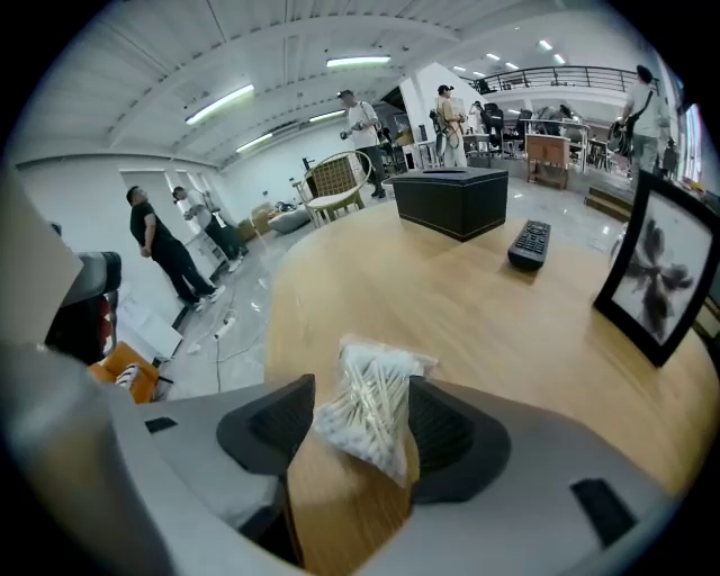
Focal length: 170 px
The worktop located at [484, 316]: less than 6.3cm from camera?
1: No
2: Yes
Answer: 1
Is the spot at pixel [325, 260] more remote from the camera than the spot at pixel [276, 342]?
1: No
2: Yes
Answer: 2
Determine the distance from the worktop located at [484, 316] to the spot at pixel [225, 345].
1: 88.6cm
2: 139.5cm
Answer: 2
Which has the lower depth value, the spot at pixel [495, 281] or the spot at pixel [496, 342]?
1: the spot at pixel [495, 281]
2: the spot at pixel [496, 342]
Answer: 2
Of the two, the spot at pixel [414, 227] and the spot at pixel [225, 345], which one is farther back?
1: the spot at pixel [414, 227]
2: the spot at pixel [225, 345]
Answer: 2
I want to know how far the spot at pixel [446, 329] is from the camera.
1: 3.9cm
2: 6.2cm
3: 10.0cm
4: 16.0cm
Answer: 4
